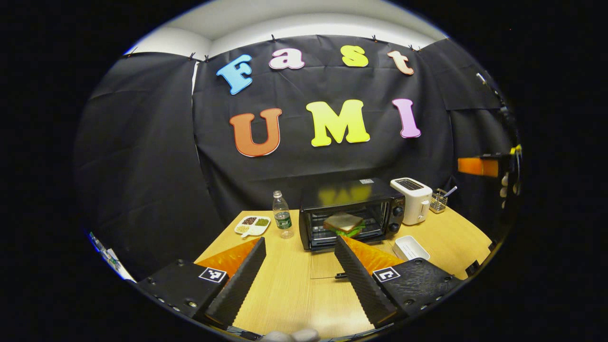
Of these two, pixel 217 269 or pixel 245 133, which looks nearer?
pixel 217 269

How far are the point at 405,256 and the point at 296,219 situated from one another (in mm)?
491

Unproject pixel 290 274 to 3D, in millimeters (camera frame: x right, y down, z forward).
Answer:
(-32, 332, 348)

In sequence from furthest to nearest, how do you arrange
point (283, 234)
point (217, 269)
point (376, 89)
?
point (376, 89), point (283, 234), point (217, 269)

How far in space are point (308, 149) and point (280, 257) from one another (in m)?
0.597

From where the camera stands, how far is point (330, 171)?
79.6 centimetres

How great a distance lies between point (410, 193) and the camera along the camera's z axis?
0.441m

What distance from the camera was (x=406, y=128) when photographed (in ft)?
2.341

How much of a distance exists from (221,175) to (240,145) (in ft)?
0.792

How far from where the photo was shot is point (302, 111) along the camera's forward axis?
0.773 m

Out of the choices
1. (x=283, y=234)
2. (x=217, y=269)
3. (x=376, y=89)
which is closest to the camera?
(x=217, y=269)

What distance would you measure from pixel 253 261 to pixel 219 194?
89.2cm

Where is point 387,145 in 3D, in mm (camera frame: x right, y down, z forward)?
(485, -189, 752)

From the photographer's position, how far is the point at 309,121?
78.2 centimetres

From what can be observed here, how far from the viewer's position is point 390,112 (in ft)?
2.353

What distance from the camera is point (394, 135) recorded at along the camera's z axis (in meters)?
0.737

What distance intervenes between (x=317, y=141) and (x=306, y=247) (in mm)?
595

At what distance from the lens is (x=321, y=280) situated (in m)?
0.315

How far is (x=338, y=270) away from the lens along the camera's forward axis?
1.134 feet

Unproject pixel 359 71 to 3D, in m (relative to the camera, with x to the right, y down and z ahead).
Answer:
(0.365, -0.741, 0.691)

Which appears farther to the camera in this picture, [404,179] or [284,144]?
[284,144]

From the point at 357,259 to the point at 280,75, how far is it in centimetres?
98.7

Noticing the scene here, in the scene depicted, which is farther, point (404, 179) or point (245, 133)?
point (245, 133)
